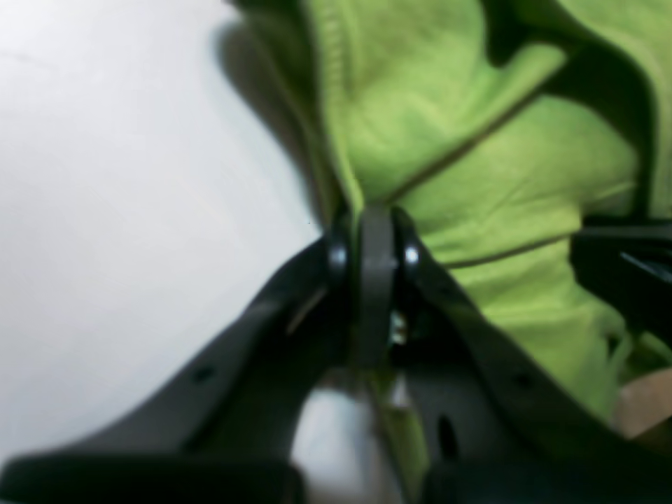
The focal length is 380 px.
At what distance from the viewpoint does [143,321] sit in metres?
0.106

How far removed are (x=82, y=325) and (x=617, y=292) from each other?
0.628ft

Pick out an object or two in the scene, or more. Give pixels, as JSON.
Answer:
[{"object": "T-shirt", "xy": [509, 176]}]

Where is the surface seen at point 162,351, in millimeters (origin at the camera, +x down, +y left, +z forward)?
(27, 47, 107)

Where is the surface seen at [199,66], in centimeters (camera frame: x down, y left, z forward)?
(-5.5, 4.0, 11.6)

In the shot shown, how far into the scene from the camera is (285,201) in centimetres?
12.3

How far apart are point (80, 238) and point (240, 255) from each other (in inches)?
1.58

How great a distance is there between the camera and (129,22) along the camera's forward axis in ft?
0.360

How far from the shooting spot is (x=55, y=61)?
0.336 feet

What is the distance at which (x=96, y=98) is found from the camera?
10.6 cm

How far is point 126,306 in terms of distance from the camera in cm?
10.5

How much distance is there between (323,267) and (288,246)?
27 millimetres

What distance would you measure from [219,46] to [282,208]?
5.3 cm

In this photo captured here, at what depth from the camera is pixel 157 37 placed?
0.112m

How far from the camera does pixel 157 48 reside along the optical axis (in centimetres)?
11.2
